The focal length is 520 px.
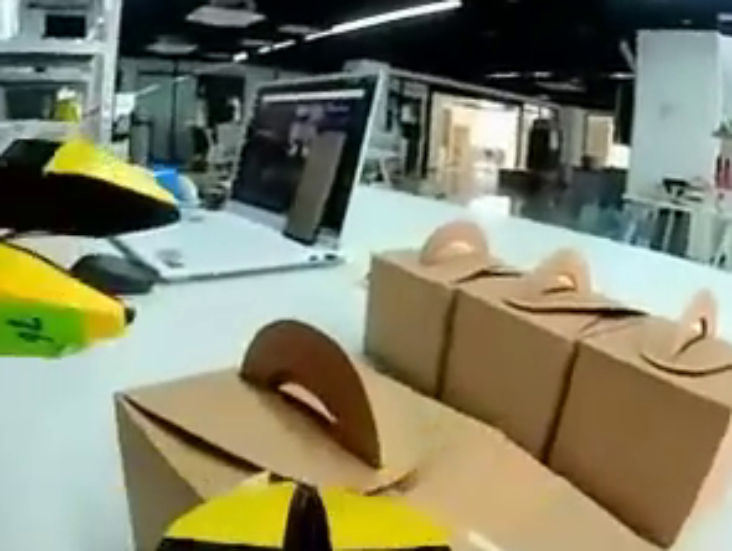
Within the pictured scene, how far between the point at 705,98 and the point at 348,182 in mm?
5036

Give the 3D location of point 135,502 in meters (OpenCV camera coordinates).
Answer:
(-0.082, 0.086, 0.167)

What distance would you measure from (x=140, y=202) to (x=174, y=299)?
1.251ft

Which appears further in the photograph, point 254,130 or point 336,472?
point 254,130

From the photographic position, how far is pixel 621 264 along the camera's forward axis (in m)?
0.87

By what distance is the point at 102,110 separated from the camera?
1794mm

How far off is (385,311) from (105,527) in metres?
0.26

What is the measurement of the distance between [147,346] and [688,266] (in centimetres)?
96.6

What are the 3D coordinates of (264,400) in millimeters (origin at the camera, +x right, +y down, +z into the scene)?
(-34, 43, 173)

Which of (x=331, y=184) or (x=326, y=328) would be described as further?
(x=331, y=184)

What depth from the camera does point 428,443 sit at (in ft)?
0.49

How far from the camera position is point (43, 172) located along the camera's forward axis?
5.68 inches

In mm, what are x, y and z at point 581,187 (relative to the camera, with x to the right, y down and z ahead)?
(2305, -893, 5159)

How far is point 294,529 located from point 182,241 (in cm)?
66.2

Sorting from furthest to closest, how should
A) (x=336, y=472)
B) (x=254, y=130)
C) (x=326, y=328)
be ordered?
(x=254, y=130) → (x=326, y=328) → (x=336, y=472)

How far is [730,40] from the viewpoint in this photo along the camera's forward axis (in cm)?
312.6

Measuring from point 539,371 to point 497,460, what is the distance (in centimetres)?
15.1

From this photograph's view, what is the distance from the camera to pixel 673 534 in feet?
0.67

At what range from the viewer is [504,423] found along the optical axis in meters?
0.31

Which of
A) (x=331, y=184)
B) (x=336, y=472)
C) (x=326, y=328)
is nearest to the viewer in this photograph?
(x=336, y=472)

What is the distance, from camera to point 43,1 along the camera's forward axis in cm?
266.9

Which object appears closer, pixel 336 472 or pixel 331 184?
pixel 336 472

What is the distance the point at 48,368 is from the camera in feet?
1.08
